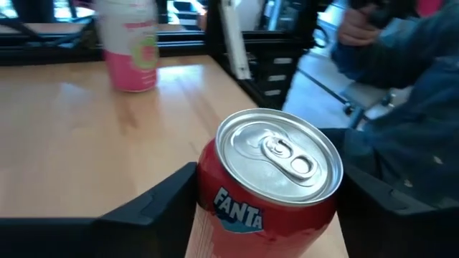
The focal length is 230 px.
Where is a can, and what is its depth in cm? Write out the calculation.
Location: (126, 16)
Opposite edges: (103, 46), (156, 44)
Span in the image = sqrt((156 - 103)**2 + (46 - 44)**2) = 53 px
Actual span ~ 6.2 cm
Distance from the camera = focal length * actual span / span in the image = 230 * 6.2 / 53 = 26.9 cm
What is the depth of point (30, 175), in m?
0.20
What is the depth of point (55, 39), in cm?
33.8
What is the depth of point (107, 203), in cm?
18.9
